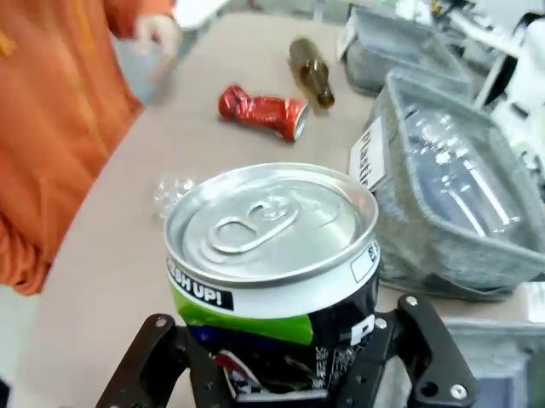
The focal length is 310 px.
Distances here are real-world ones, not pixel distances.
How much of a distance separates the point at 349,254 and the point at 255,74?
0.522 meters

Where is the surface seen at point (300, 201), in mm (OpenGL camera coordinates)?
(10, 3, -108)

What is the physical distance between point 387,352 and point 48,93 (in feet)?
1.394

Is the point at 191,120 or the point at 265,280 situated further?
the point at 191,120

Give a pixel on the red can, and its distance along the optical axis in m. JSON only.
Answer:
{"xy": [260, 110], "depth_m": 0.413}

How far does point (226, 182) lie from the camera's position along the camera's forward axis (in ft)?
0.394

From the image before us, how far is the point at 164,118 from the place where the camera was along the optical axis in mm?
446

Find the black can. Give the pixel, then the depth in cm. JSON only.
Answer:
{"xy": [272, 256], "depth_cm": 8.7}

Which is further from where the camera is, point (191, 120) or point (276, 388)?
point (191, 120)

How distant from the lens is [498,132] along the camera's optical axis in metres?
0.386

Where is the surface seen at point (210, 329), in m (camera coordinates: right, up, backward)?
(-0.019, -0.038, -0.091)

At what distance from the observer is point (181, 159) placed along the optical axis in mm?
396

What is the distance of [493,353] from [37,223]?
589 mm

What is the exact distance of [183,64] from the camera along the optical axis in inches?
21.60

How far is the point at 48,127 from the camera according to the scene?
1.029 feet

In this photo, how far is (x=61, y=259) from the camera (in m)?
0.299

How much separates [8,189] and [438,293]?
20.89 inches

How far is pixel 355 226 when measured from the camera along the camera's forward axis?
0.311ft

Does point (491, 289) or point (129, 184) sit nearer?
point (491, 289)
